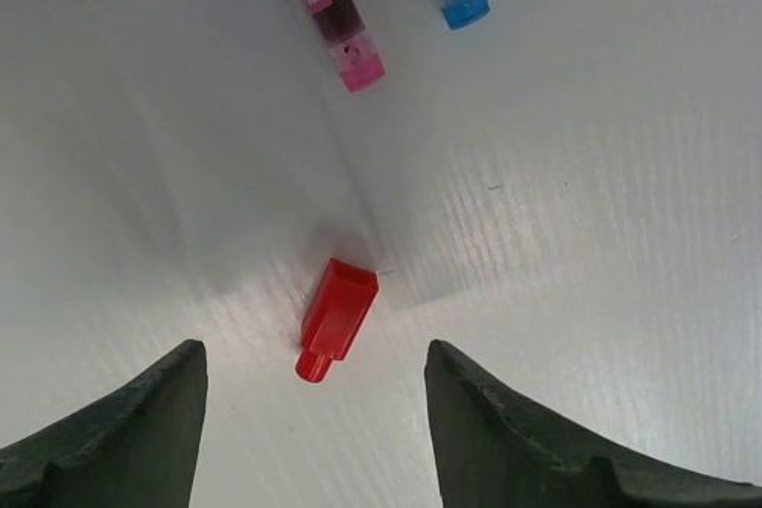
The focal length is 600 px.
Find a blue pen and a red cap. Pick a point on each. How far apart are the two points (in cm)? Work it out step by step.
Blue pen: pixel (455, 5), depth: about 12.5 cm
Red cap: pixel (346, 291), depth: about 15.4 cm
Difference in the image plane: about 6.5 cm
Depth difference = 15.4 - 12.5 = 2.9 cm
Straight-line distance = sqrt(difference in the image plane^2 + depth difference^2) = sqrt(6.5^2 + 2.9^2) = 7.1 cm
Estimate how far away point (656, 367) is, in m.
0.17
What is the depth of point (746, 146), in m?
0.14
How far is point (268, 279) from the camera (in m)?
0.16
